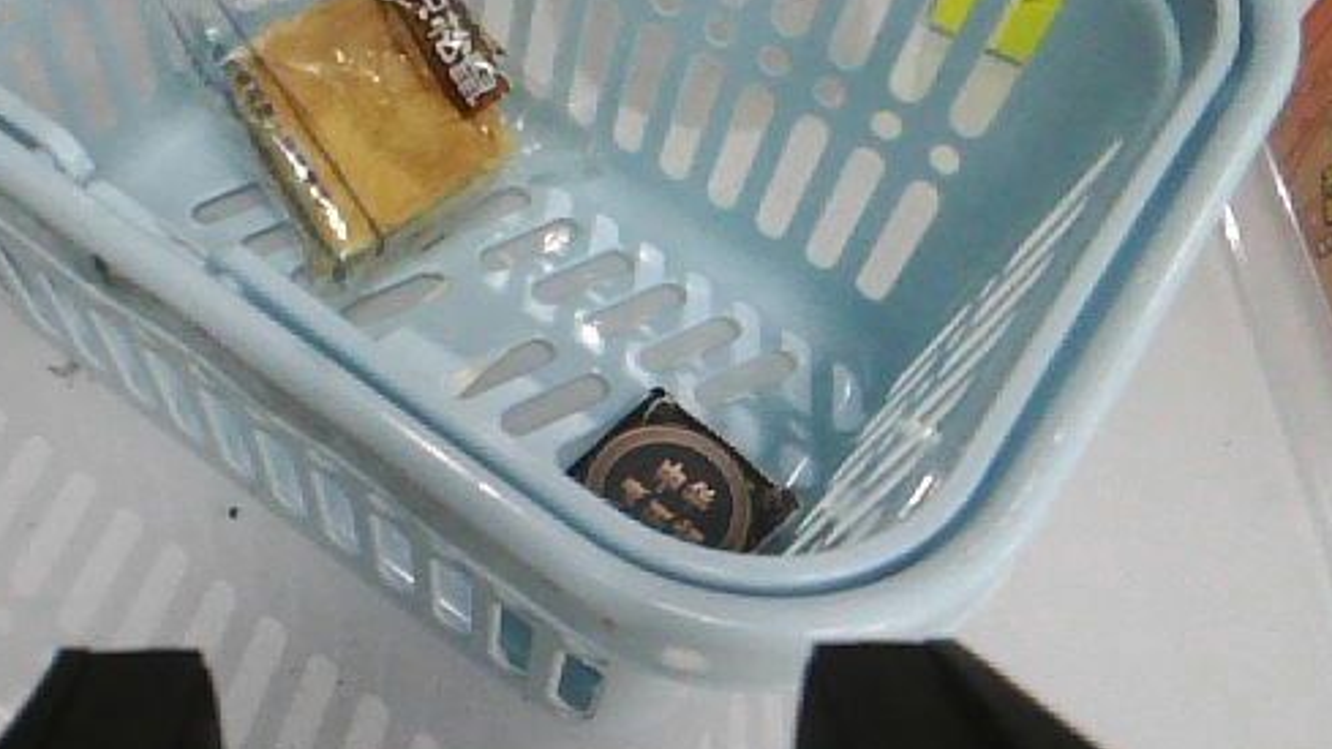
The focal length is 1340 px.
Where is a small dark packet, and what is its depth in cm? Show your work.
Location: (660, 467)
Endpoints: (610, 427), (758, 543)
Apparent size = √((758 − 610)² + (543 − 427)²) = 188 px
True size ≈ 5.4 cm
Distance = focal length × true size / apparent size = 1340 × 5.4 / 188 = 38.5 cm
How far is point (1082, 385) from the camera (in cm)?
23.4
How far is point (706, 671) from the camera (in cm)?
21.4
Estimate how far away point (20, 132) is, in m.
0.250
